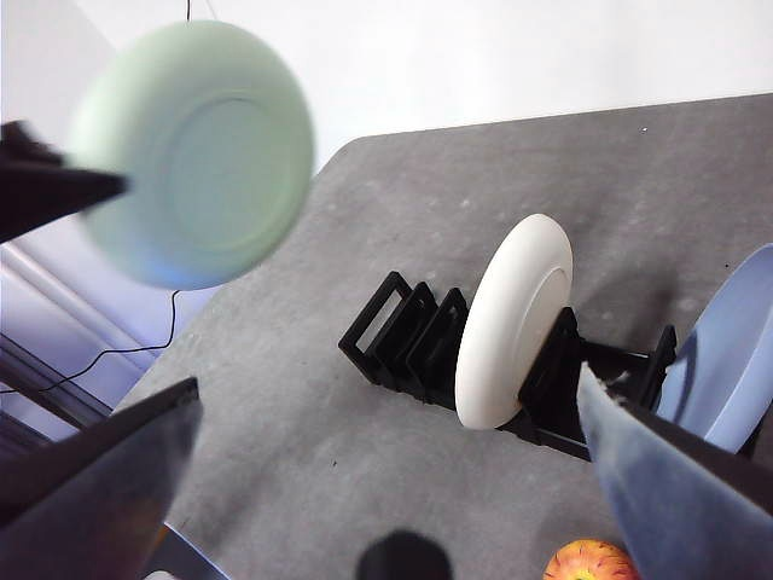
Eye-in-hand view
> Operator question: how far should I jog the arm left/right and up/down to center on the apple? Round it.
13 cm to the right, then 24 cm down
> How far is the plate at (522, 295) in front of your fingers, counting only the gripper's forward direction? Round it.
roughly 26 cm
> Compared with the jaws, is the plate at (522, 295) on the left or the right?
right
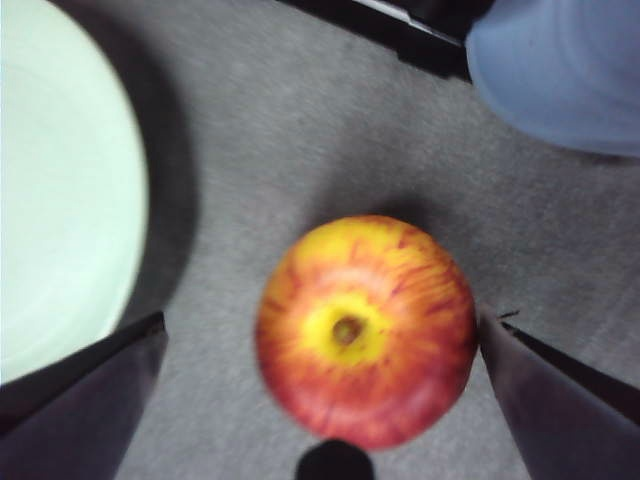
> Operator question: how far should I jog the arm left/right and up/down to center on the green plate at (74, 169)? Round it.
11 cm to the left, then 3 cm up
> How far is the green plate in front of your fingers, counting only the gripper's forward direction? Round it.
roughly 8 cm
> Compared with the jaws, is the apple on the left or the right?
right
